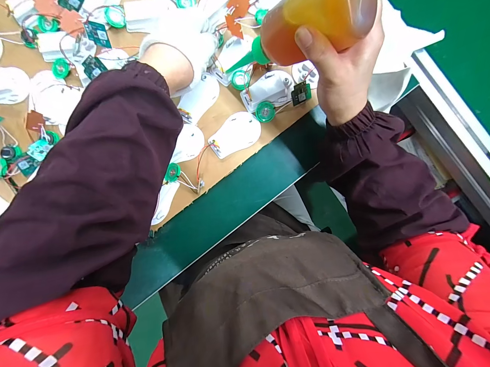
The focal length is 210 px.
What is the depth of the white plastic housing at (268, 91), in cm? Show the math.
Edges: (243, 103), (293, 80)
Physical span ≈ 8.2 cm
Apparent span = √((293 − 243)² + (103 − 80)²) = 55 px
Distance = focal length × physical span ÷ apparent span = 210 × 8.2 ÷ 55 = 31.3 cm
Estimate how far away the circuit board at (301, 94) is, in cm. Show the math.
Edges: (291, 97), (310, 88)
Physical span ≈ 3.1 cm
Apparent span = √((310 − 291)² + (97 − 88)²) = 21 px
Distance = focal length × physical span ÷ apparent span = 210 × 3.1 ÷ 21 = 31.0 cm
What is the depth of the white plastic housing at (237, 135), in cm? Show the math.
Edges: (213, 150), (257, 119)
Physical span ≈ 8.1 cm
Apparent span = √((257 − 213)² + (150 − 119)²) = 54 px
Distance = focal length × physical span ÷ apparent span = 210 × 8.1 ÷ 54 = 31.5 cm
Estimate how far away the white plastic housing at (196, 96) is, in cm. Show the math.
Edges: (216, 78), (182, 118)
Physical span ≈ 7.8 cm
Apparent span = √((216 − 182)² + (118 − 78)²) = 52 px
Distance = focal length × physical span ÷ apparent span = 210 × 7.8 ÷ 52 = 31.5 cm
